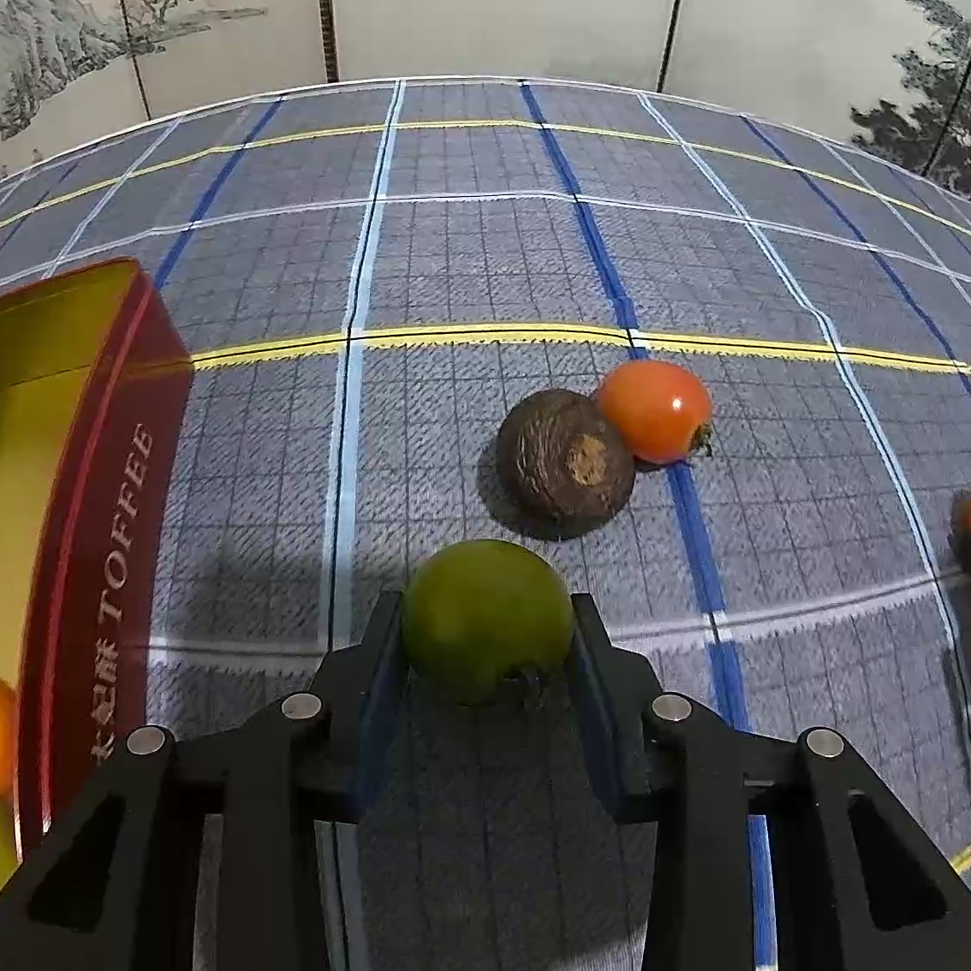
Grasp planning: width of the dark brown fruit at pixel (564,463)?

3.8 cm.

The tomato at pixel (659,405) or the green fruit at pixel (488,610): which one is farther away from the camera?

The tomato.

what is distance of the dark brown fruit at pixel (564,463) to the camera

12.9 cm.

